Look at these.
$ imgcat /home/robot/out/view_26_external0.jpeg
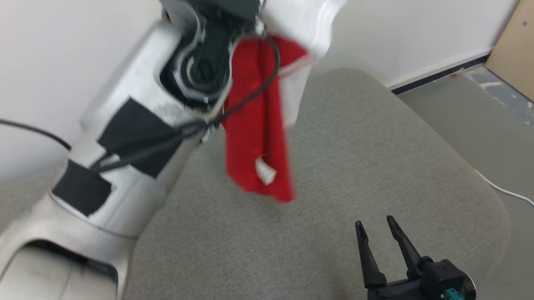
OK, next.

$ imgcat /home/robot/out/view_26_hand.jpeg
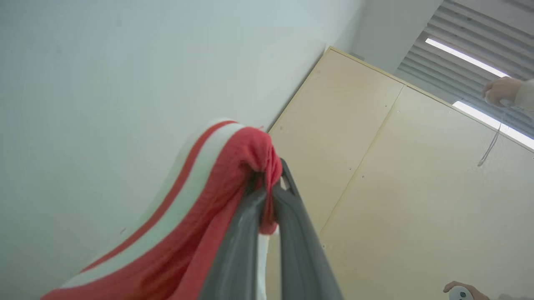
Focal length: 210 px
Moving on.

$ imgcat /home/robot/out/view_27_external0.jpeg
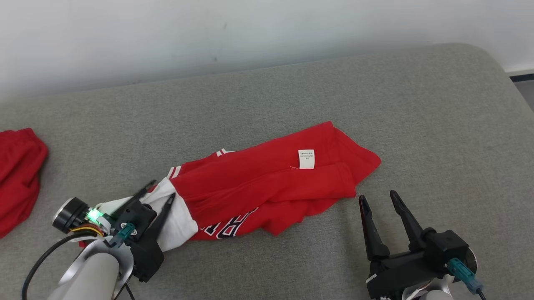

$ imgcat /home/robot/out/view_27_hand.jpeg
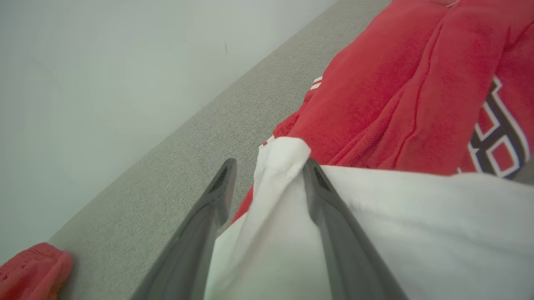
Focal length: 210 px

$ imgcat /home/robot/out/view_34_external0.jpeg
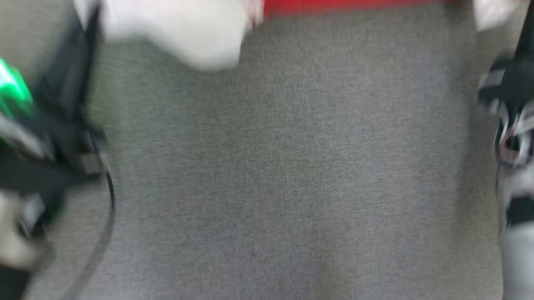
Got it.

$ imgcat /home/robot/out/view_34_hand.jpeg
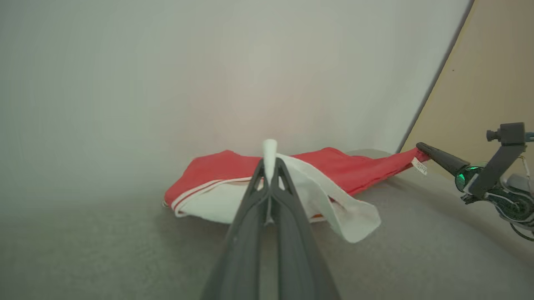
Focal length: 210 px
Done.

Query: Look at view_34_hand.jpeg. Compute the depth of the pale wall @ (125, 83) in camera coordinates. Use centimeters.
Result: It's 28.2 cm away.
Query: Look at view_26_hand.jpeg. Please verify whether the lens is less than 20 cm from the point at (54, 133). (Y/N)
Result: N
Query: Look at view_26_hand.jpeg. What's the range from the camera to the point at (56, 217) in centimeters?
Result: The point at (56, 217) sits about 51.5 cm away.
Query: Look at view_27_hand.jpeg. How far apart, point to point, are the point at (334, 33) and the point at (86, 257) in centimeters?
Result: Close to 39.5 cm.
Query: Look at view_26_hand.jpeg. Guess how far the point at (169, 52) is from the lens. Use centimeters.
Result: The point at (169, 52) sits about 52.8 cm away.
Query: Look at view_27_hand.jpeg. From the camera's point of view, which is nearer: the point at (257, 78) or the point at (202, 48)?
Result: I'd say the point at (257, 78).
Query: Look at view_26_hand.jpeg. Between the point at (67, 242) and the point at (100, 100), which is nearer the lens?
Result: The point at (100, 100) is in front.
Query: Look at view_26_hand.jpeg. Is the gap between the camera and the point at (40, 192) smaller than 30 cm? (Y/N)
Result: N
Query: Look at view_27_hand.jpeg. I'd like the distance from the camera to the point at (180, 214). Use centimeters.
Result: Roughly 17.3 cm.
